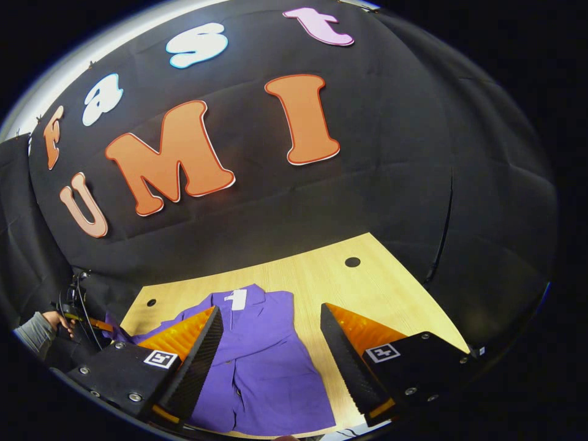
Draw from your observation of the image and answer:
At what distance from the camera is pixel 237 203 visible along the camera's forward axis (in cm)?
58.4

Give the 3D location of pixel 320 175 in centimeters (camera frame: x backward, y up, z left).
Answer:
(-58.4, 15.4, -8.2)

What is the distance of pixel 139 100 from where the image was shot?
324 millimetres

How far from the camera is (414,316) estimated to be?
1.249ft

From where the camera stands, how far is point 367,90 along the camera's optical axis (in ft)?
1.444

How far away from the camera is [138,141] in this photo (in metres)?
0.386

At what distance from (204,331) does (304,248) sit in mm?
685

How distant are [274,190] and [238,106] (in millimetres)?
297

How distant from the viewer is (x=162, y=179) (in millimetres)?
471

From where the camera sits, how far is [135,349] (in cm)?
5.2

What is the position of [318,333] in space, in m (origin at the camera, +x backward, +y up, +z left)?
(-0.421, -0.321, -0.073)

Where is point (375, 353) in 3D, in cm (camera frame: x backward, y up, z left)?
(-6.8, -7.1, -4.3)

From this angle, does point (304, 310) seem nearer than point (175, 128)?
No

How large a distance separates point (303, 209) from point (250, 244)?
0.790 feet

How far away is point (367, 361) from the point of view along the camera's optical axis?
0.066m

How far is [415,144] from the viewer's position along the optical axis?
22.22 inches

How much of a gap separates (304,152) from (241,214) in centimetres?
29.3

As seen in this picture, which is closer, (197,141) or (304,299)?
(197,141)

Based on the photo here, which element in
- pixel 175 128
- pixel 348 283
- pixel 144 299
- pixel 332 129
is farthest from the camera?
pixel 144 299

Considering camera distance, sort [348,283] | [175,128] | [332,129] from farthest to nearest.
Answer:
[348,283] → [332,129] → [175,128]

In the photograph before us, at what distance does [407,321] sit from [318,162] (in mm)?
553

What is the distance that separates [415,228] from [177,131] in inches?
37.73

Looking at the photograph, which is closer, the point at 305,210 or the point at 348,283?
the point at 348,283
